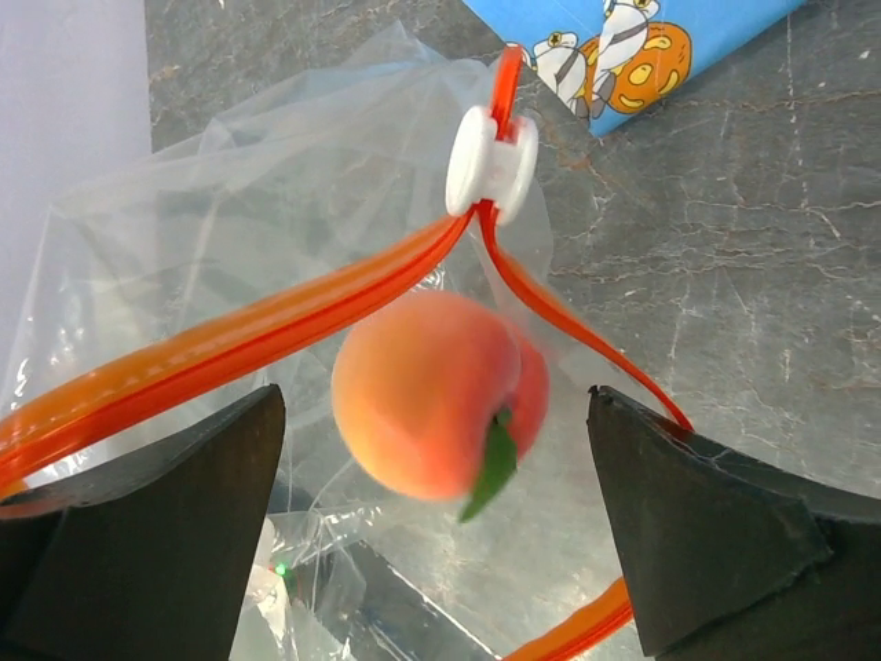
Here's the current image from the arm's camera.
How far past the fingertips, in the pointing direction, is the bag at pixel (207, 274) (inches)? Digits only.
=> 9.5
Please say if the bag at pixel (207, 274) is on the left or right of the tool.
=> left
